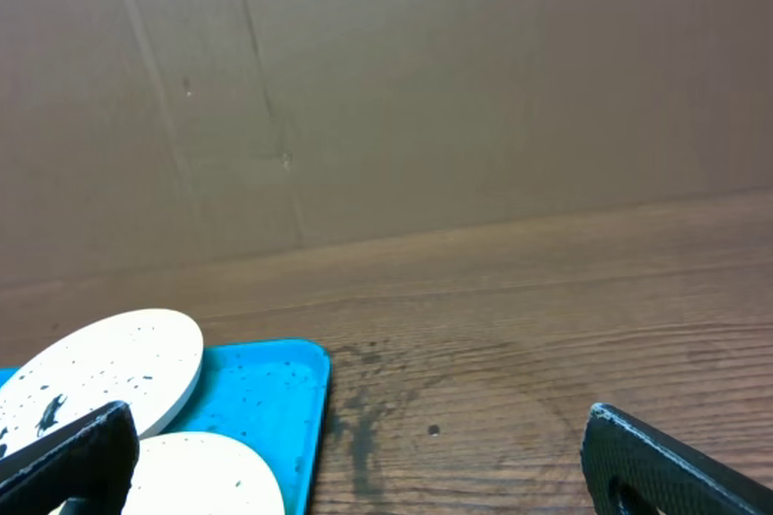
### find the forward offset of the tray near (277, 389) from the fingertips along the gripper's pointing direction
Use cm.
23.3 centimeters.

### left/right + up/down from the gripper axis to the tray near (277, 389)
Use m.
0.068 meters to the left / 0.188 meters down.

